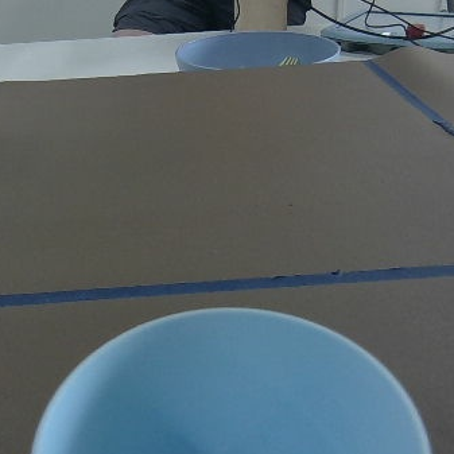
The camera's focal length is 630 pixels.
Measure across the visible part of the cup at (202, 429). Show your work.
Real span ~ 9.6 cm
Opposite edges: (38, 429), (425, 429)
Apparent span = 425 - 38 = 387 px
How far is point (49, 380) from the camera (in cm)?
26.1
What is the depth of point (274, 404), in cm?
18.3
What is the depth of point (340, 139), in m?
0.477
